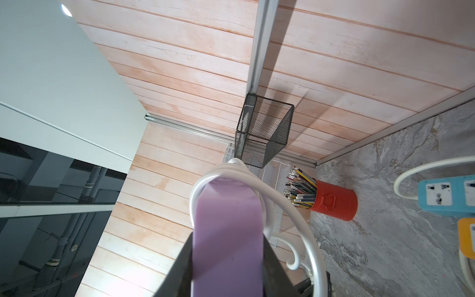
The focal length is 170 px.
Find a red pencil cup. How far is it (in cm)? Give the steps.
Position in the image: (335, 203)
Edges: (316, 196), (357, 207)
Span in the image = √((357 − 316)² + (207 − 196)²) = 42 px
Physical span ≈ 11.6 cm
Depth = focal length × physical span / span in the image = 170 × 11.6 / 42 = 47.0 cm
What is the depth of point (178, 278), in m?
0.066
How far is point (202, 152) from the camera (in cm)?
88.1
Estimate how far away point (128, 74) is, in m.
0.653
